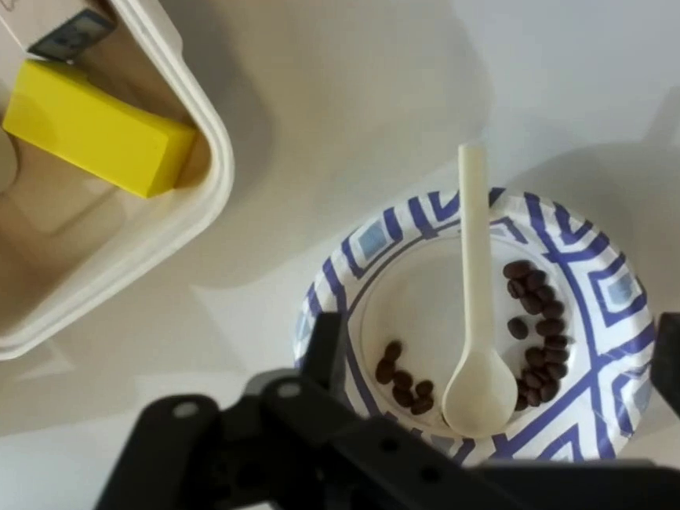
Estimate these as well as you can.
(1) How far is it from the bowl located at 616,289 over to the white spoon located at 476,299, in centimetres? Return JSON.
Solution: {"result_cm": 5.6}
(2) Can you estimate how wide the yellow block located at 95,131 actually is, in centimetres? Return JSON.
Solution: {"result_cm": 3.1}
